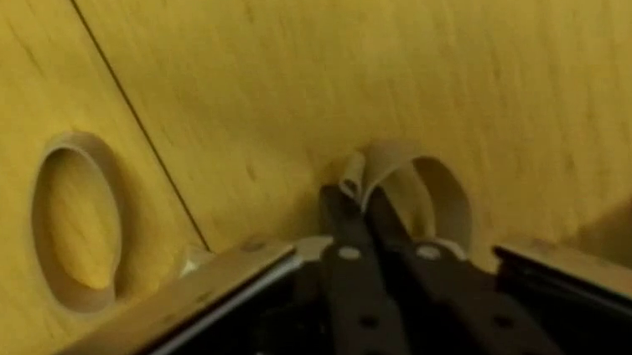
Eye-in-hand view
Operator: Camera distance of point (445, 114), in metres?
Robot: Close to 0.173 metres.
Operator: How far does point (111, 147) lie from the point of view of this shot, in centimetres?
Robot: That's 16.1 centimetres.
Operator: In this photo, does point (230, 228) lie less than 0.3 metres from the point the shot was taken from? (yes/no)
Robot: Yes.
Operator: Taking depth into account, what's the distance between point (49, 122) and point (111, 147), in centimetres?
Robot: The distance is about 1.7 centimetres.
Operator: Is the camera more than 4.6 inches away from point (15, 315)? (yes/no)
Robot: Yes.
